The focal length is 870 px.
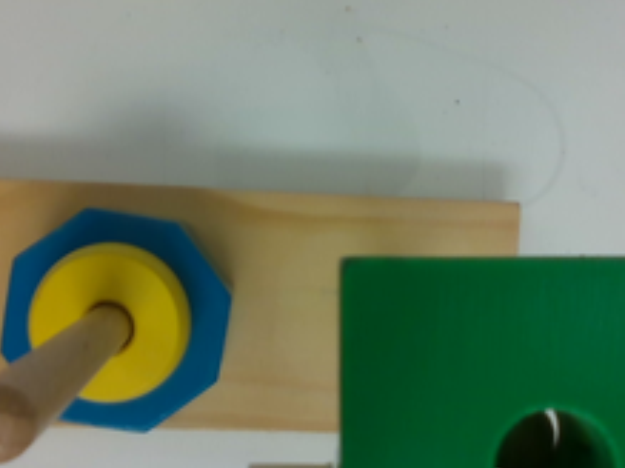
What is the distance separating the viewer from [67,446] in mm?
327

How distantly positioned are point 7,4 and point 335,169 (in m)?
0.133

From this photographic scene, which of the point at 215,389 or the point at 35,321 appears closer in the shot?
the point at 35,321

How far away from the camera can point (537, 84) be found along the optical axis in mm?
331

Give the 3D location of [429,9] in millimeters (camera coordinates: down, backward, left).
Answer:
(-83, -329, -43)

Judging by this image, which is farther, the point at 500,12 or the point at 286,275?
the point at 500,12

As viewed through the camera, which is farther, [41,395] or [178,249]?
[178,249]

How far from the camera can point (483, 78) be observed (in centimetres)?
33.0

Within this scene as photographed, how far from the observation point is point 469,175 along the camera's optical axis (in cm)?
33.1

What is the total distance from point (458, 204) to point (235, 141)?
3.36 inches

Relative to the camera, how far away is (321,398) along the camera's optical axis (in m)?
0.311

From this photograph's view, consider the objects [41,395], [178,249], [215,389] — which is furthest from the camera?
[215,389]

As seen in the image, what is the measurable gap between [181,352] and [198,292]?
0.073 feet

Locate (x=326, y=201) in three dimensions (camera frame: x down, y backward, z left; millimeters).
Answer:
(-12, -310, -5)

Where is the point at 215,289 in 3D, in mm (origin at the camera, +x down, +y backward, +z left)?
(18, -280, 31)

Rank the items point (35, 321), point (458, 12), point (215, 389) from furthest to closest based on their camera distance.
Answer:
point (458, 12) > point (215, 389) > point (35, 321)

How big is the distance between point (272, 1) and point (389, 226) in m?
0.094

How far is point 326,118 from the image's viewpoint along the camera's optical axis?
32.8 centimetres

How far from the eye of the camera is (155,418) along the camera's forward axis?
0.911ft

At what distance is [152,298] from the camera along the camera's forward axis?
26.0 cm

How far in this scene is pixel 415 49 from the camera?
329mm

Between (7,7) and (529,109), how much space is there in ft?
0.641
